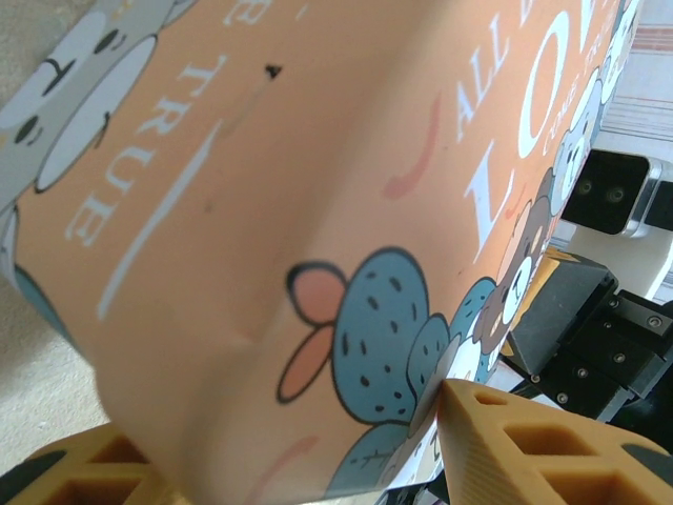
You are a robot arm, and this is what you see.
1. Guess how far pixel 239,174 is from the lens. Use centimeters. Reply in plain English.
The camera is 4 centimeters from pixel 239,174.
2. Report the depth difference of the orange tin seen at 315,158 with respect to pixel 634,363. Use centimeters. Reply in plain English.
-14 centimeters.
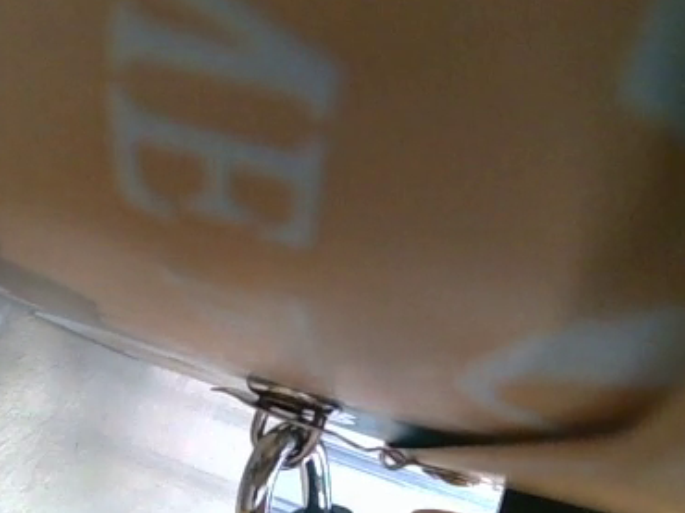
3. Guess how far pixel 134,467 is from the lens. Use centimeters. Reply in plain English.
The camera is 19 centimeters from pixel 134,467.
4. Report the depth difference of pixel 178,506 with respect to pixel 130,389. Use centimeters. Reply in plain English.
9 centimeters.
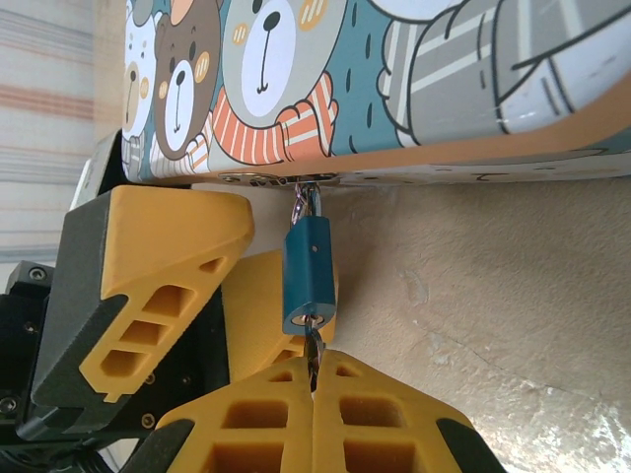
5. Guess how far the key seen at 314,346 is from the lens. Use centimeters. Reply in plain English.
The camera is 9 centimeters from the key seen at 314,346.
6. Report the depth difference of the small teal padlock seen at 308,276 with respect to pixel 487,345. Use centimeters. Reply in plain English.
-3 centimeters.
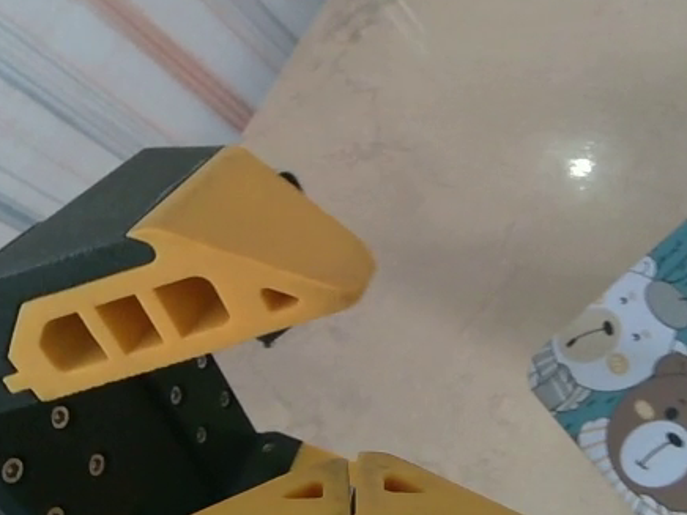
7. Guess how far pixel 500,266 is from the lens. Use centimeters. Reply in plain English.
The camera is 39 centimeters from pixel 500,266.
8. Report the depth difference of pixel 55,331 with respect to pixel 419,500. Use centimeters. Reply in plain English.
3 centimeters.
